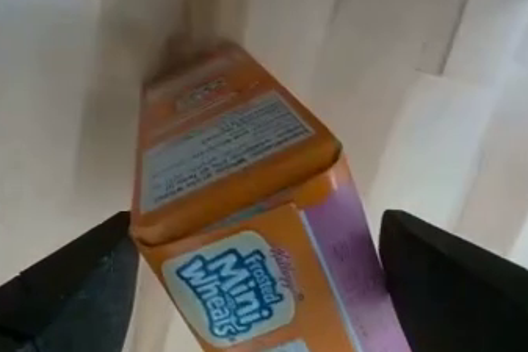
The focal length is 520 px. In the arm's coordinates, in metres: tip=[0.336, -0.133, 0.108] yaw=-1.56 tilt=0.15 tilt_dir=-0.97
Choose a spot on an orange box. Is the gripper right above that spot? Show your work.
Orange box: pixel (249, 227)
Where the gripper would land: (273, 241)
Gap right in the picture ≈ -0.008 m
Gap up in the picture ≈ 0.010 m
Picture right, in the arm's axes = (cos(yaw), sin(yaw)) = (cos(-1.56), sin(-1.56)) = (0.011, -1.000)
Picture up, in the arm's axes = (-sin(yaw), cos(yaw)) = (1.000, 0.011)
Move = gap right × picture right + gap up × picture up = -0.008 × (0.011, -1.000) + 0.010 × (1.000, 0.011) = (0.010, 0.008) m
Target = tip + move = (0.336, -0.133) + (0.010, 0.008) = (0.346, -0.125) m
Distance to move = √(0.010² + 0.008²) = 0.013 m
Lined up (within 0.02 m)? 0.013 < 0.02, so yes
